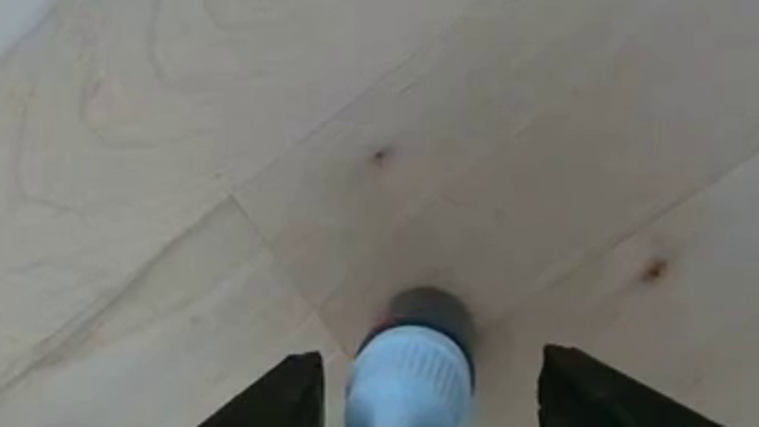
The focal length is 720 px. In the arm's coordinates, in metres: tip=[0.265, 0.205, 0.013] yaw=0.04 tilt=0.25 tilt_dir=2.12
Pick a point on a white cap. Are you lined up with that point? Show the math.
White cap: pixel (410, 379)
Spot straight below the gripper: (426, 367)
Offset right in the picture ~ -0.002 m
Offset up in the picture ~ 0.003 m
Picture right, in the arm's axes = (cos(yaw), sin(yaw)) = (cos(0.04), sin(0.04)) = (0.999, 0.040)
Picture up, in the arm's axes = (-sin(yaw), cos(yaw)) = (-0.040, 0.999)
Move = offset right * picture right + offset up * picture up = -0.002 * (0.999, 0.040) + 0.003 * (-0.040, 0.999) = (-0.002, 0.003) m
Target = tip + move = (0.265, 0.205) + (-0.002, 0.003) = (0.263, 0.208) m
Length of the move = sqrt((-0.002)**2 + 0.003**2) = 0.004 m
Lined up (within 0.02 m)? 0.004 < 0.02, so yes
